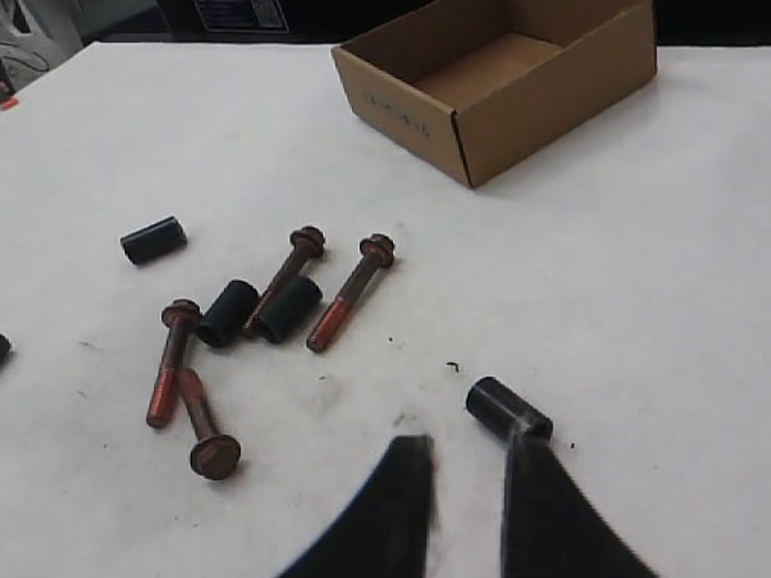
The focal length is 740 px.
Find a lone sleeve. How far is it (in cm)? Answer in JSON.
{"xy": [509, 409], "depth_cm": 28.7}
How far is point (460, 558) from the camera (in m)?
0.262
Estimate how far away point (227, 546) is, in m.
0.289
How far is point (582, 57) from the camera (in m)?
0.436
